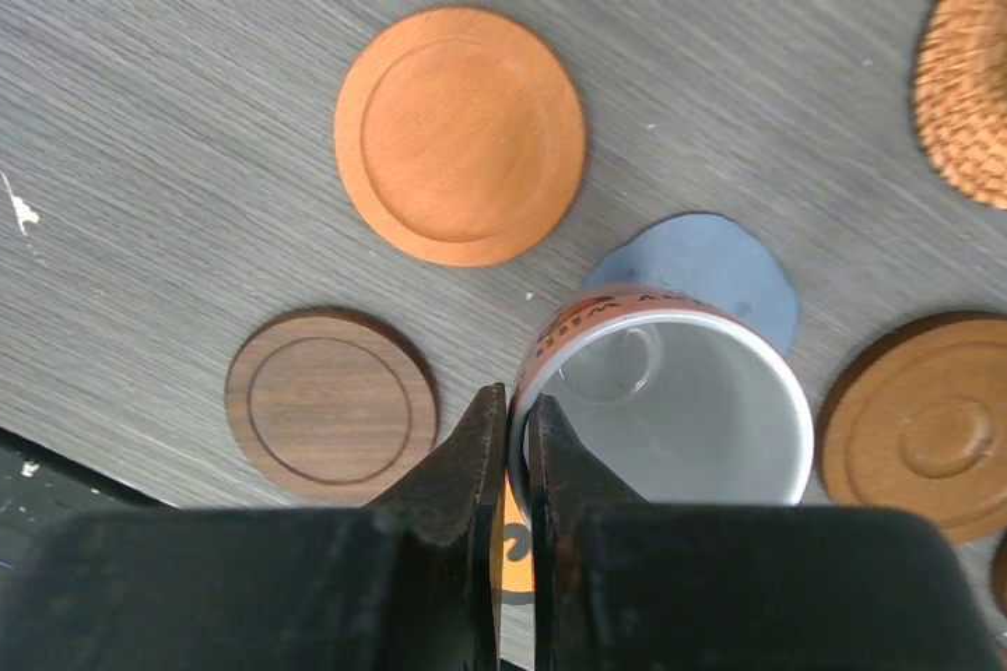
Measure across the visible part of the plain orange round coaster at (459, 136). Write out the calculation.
Physical span ≈ 9.0 cm
Edge pixels: (333, 137), (586, 137)
Apparent span = 586 − 333 = 253 px
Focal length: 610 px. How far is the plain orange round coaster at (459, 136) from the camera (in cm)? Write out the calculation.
Depth = focal length × physical span / apparent span = 610 × 9.0 / 253 = 21.7 cm
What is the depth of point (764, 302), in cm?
24.2
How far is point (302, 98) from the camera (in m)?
0.216
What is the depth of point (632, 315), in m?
0.123
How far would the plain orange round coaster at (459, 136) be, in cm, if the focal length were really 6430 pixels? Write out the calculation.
Depth = focal length × physical span / apparent span = 6430 × 9.0 / 253 = 228.7 cm
